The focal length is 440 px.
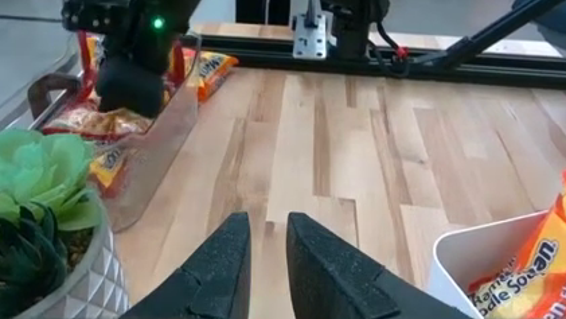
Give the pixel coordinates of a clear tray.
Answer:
[148, 158]

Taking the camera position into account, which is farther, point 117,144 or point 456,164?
point 456,164

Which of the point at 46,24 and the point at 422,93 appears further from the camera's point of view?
the point at 46,24

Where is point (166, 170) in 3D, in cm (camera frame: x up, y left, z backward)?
(-1.2, 13.0, -47.1)

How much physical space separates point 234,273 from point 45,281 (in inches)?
6.69

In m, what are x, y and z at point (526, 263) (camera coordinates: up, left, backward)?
(-0.064, -0.150, -0.290)

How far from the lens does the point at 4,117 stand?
1.738ft

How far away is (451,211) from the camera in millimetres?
452

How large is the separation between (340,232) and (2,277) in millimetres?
294

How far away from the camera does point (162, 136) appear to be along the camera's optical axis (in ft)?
1.55

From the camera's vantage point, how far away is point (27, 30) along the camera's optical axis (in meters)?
2.91

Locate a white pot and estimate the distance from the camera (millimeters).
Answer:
(65, 292), 202 millimeters

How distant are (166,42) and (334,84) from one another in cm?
31.2

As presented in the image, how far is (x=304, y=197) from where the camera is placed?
45.3 centimetres

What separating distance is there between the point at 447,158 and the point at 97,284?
41.7 cm

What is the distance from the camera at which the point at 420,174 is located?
49.6 centimetres

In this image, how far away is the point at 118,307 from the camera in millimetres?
259

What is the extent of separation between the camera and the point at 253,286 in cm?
36.2

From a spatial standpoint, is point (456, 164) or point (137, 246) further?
point (456, 164)
